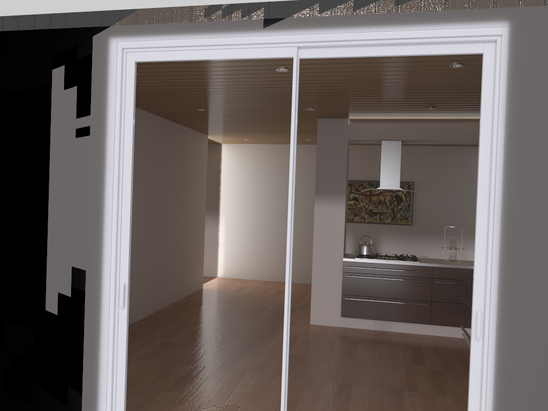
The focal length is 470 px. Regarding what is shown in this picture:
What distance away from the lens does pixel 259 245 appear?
30.9 feet

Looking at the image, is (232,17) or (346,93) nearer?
(232,17)

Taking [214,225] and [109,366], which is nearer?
[109,366]

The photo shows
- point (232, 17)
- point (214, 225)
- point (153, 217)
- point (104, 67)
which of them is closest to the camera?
point (232, 17)

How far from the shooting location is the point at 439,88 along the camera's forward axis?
4351 millimetres

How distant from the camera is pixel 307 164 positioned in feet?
30.2

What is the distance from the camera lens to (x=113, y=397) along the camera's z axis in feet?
10.1

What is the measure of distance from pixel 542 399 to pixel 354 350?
281cm

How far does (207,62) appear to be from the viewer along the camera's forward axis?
3.78 meters

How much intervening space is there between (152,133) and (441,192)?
5301 mm

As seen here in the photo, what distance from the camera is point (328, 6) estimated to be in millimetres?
2728

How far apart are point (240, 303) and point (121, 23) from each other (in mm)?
5106

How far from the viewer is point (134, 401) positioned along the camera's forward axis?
12.3 ft

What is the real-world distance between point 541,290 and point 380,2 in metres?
1.79

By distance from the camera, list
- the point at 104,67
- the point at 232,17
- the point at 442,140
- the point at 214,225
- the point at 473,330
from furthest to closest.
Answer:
the point at 214,225, the point at 442,140, the point at 104,67, the point at 232,17, the point at 473,330

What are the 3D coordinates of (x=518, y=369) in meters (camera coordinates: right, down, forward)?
(1.30, 0.87, 2.53)

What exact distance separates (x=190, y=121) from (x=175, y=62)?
9.88ft

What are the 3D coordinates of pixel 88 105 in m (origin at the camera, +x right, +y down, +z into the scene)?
(-1.20, -0.64, 3.06)

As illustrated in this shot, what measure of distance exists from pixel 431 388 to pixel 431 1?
323cm

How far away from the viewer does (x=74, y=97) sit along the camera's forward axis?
10.1 ft

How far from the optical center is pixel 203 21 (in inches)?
114

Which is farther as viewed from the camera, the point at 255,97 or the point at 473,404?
the point at 255,97

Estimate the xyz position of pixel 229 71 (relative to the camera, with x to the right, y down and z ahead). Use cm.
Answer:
(-37, -113, 402)
